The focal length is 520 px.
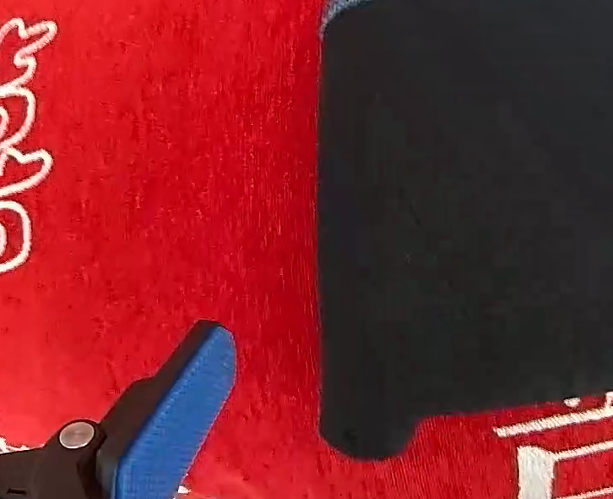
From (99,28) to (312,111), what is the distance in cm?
15.6

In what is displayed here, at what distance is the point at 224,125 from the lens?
10.69 inches

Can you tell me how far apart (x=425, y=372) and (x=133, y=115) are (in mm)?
214

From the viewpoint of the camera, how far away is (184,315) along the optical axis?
27.5 cm

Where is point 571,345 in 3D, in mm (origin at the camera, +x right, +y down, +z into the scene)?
(89, 36, 163)

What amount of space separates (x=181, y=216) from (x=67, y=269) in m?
0.09

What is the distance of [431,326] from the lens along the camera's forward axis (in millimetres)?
174

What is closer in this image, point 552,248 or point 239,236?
point 552,248

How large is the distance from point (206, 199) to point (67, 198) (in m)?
0.10

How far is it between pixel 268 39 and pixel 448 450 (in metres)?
0.23

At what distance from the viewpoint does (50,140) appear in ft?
0.97

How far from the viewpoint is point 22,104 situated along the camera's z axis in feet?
0.98

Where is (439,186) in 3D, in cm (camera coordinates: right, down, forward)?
(4.6, -2.2, 17.6)

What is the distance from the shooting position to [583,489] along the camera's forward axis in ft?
0.76

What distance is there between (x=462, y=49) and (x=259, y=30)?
13.4cm

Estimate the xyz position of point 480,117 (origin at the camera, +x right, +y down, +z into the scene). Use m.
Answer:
(0.061, -0.047, 0.174)

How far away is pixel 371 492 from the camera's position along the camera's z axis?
0.850 feet

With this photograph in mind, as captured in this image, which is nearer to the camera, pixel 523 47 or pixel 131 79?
pixel 523 47

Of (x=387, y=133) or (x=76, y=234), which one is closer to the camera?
(x=387, y=133)

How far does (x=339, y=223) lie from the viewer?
18.8 centimetres

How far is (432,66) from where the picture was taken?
178mm
